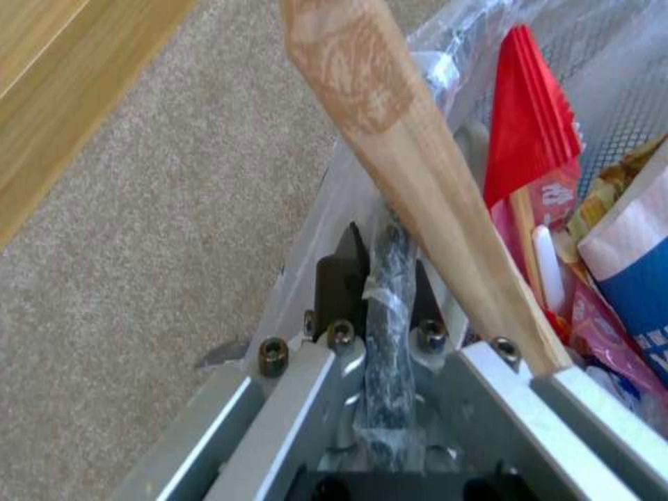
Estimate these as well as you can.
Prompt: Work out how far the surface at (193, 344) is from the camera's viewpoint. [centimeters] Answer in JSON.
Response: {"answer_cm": 34.9}

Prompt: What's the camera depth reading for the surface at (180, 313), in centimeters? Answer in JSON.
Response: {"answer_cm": 35.5}

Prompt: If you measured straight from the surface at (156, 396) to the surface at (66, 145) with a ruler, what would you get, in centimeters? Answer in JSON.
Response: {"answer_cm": 23.3}

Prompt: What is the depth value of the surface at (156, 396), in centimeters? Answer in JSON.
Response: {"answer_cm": 33.5}

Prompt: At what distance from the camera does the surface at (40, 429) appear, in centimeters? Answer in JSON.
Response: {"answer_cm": 32.2}

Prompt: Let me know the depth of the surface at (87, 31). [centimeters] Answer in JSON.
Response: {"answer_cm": 33.8}

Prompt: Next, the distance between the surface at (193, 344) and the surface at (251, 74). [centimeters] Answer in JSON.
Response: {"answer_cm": 25.9}

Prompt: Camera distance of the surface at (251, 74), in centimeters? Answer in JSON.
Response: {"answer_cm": 43.2}

